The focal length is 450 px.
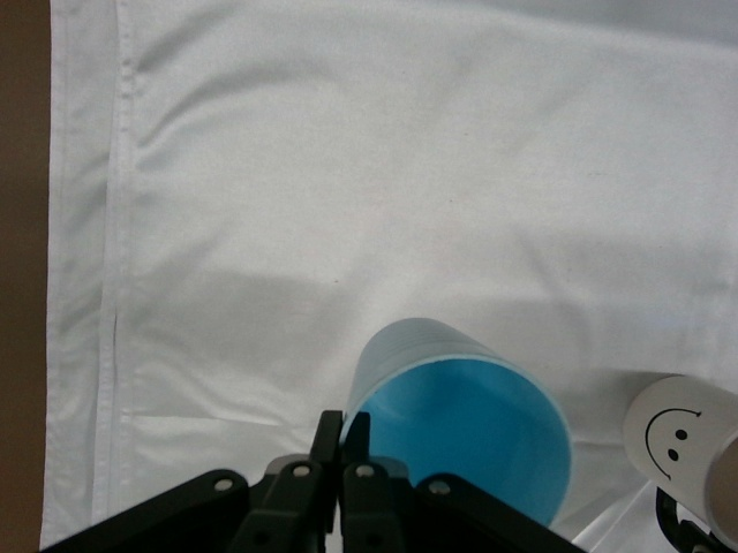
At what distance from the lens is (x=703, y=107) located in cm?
31.4

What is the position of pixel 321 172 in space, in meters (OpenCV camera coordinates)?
(-0.037, -0.078, 0.318)

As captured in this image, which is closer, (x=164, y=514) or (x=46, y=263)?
(x=164, y=514)

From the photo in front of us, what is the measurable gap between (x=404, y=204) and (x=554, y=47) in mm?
148

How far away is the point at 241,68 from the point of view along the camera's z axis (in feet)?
0.998

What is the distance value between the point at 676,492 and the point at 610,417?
6.7 cm

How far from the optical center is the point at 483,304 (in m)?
0.339

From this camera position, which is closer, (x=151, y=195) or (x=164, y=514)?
(x=164, y=514)

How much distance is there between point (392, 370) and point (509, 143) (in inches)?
9.50

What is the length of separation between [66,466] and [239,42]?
355 millimetres

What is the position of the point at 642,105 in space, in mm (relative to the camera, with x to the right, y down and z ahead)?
(191, -125, 313)

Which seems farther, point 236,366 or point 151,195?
point 236,366

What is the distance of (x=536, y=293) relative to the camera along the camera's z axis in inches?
13.31

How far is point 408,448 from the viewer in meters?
0.204

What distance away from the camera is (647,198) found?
326 millimetres

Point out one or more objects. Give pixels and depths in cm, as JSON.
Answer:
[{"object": "cup", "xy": [461, 426], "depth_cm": 20.5}, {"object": "mug", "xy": [685, 442], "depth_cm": 30.0}]

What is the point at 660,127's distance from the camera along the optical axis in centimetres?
31.6

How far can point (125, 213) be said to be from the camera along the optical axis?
321mm
